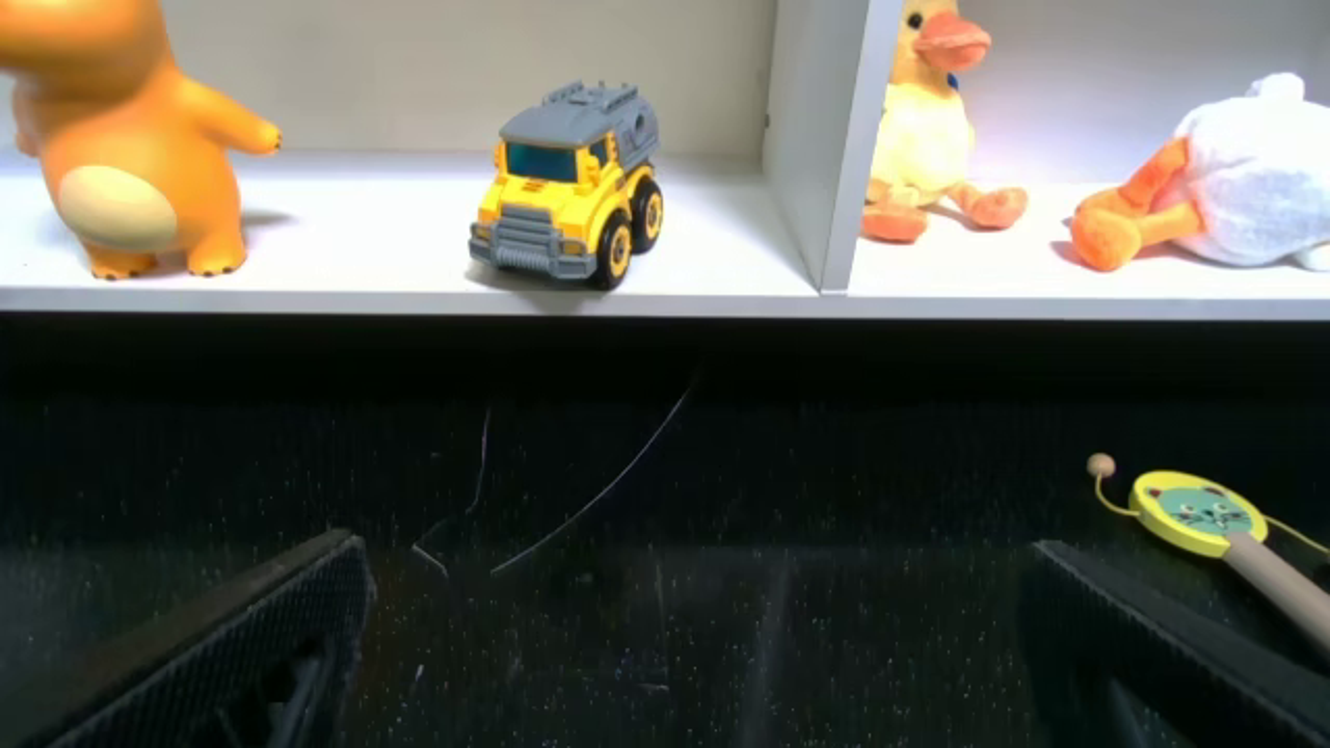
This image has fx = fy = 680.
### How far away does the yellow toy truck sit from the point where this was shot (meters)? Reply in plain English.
The z-distance from the camera to the yellow toy truck is 0.266 metres.

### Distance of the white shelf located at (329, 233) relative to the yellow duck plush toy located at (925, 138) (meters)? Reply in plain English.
A string stretched from the yellow duck plush toy located at (925, 138) to the white shelf located at (329, 233) would measure 0.306 metres.

